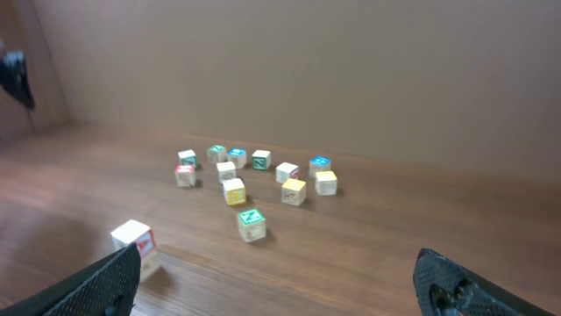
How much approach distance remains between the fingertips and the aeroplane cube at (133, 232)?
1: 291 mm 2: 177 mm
2
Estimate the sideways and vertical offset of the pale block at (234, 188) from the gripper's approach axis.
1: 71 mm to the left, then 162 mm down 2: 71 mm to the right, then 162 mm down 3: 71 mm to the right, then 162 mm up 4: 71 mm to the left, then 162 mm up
1
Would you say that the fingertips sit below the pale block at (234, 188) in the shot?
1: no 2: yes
2
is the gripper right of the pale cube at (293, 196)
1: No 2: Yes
1
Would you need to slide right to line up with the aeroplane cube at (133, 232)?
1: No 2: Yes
1
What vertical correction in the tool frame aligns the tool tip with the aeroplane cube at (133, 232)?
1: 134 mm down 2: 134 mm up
1
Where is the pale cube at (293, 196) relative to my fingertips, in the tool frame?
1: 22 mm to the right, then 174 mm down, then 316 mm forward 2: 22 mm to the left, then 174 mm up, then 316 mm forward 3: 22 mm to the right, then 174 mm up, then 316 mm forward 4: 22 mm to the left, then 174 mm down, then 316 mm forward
1
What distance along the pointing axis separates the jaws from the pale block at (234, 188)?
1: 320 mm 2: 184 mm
1
